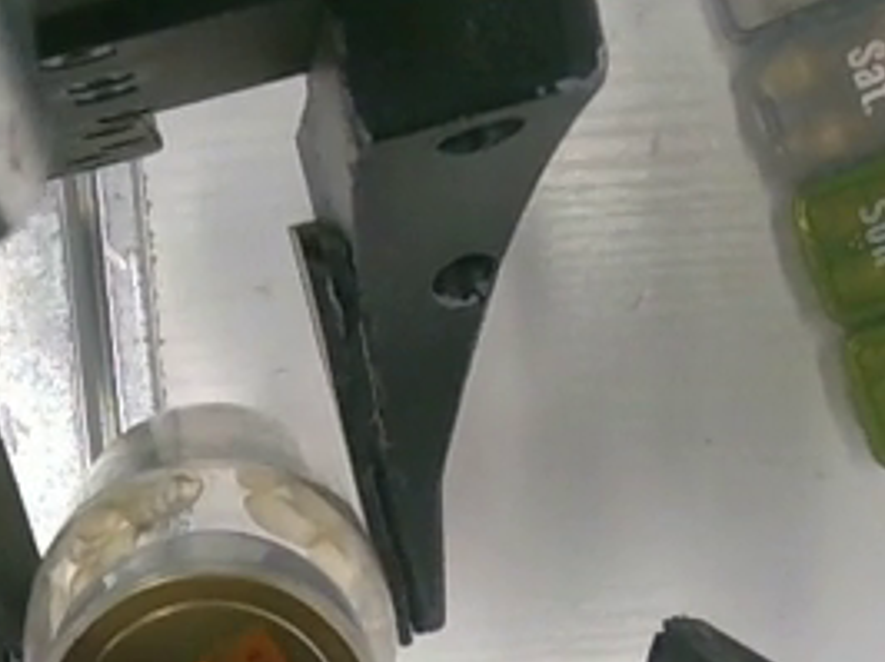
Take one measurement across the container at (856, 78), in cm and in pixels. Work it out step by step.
True size ≈ 2.8 cm
Edge pixels: (827, 3), (882, 146)
Apparent size = sqrt((882 - 827)^2 + (146 - 3)^2) = 153 px
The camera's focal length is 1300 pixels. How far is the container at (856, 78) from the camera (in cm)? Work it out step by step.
Distance = focal length * true size / apparent size = 1300 * 2.8 / 153 = 23.8 cm
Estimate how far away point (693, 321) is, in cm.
27.1
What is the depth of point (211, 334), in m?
0.287
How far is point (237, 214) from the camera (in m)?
0.283
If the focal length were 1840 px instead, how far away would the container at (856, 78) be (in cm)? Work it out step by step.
Distance = focal length * true size / apparent size = 1840 * 2.8 / 153 = 33.7 cm
